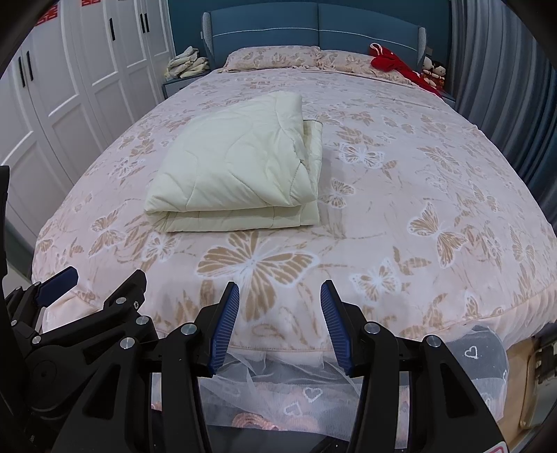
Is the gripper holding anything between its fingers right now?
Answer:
No, nothing is between them.
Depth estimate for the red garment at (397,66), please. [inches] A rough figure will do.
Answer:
42 in.
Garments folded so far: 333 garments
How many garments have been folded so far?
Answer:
So far, 333 garments have been folded.
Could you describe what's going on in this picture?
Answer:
A black two-fingered gripper is held over a bed with a pale cover printed with butterflies and hearts. A folded cream padded item lies on the bed, and something red is up by the blue headboard. White wardrobe doors stand on the left and a grey curtain hangs on the right.
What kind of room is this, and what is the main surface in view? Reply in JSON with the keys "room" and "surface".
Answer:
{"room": "bedroom", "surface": "bed with a patterned cover"}
